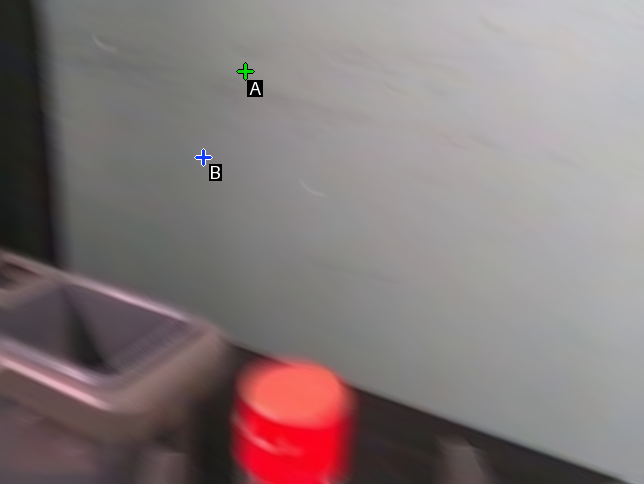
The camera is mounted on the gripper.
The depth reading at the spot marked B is 0.838 m.
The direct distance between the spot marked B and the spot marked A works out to 0.130 m.
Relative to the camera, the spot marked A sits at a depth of 0.774 m.
